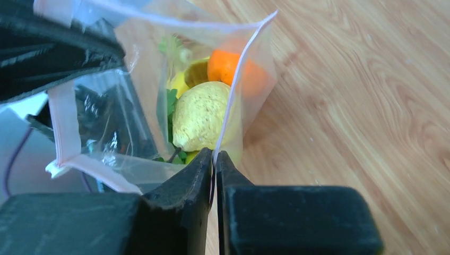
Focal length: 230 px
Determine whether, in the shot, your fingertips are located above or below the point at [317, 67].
Below

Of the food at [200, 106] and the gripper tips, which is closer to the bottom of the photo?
The gripper tips

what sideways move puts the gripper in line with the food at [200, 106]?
Left: 1.5 cm

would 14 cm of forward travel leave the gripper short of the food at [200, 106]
No

